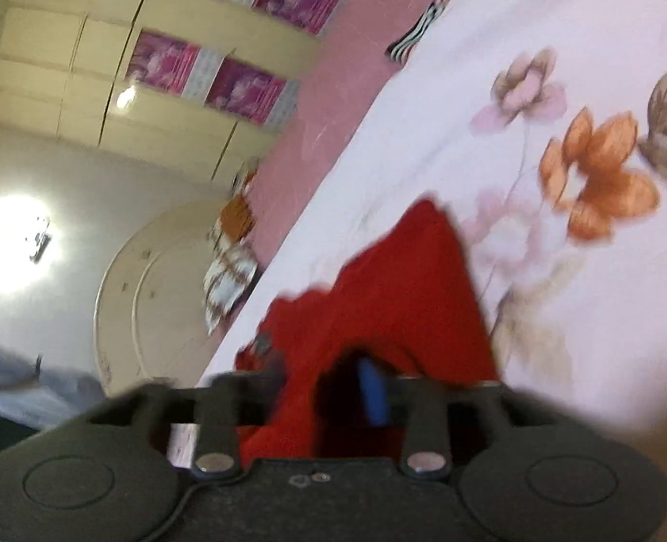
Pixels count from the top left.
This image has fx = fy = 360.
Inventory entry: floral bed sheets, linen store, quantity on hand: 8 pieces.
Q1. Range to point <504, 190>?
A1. around 0.14 m

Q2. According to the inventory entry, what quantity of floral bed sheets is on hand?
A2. The quantity on hand is 8 pieces.

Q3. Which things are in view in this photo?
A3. A red cloth, a floral sheet, a black gripper, a bright light, a large round pale object and some pink-and-purple printed pictures are in view.

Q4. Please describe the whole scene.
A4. The scene is an indoor room seen at a steep tilt, with a black gripper along the lower edge and a crumpled red cloth just beyond it. The cloth rests on a white sheet printed with orange, pink and brown flowers. Behind it are a pink surface, cream panels with pink-and-purple pictures, a large round pale object and a bright light.

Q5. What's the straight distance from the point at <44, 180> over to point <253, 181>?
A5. around 1.47 m

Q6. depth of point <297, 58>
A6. around 2.06 m

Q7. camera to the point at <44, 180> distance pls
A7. around 1.75 m

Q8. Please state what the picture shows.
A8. The picture shows a tilted view of a room in which a black gripper is positioned at a red cloth on a white sheet with a floral pattern.

